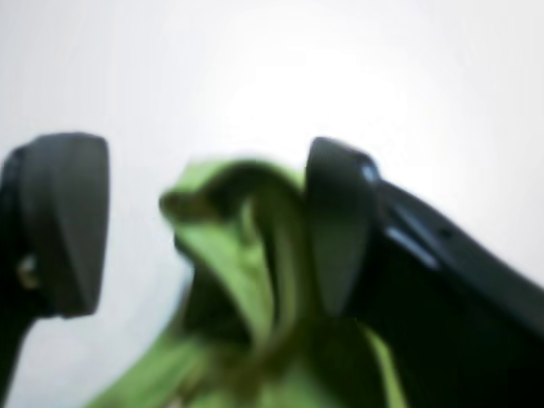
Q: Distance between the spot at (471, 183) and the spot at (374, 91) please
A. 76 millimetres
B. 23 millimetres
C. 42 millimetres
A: A
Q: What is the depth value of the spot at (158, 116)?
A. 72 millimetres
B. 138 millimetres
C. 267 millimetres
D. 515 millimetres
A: C
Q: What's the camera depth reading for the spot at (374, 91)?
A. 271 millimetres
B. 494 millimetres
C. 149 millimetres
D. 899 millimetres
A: A
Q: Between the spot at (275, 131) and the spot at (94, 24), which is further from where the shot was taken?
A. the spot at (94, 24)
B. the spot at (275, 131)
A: A
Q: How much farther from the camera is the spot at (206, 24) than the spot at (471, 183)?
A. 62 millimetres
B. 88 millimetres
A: A
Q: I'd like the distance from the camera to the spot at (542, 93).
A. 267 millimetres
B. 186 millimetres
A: A
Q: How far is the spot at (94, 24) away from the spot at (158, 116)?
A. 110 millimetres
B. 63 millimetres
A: A
